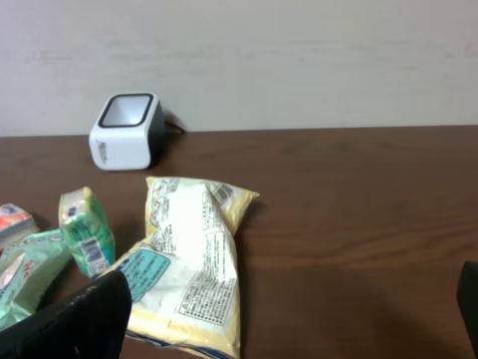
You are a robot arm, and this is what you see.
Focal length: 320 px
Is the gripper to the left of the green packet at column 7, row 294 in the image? No
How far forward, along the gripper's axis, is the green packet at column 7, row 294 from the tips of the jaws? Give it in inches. 5.0 inches.
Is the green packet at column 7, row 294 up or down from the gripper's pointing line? Down.
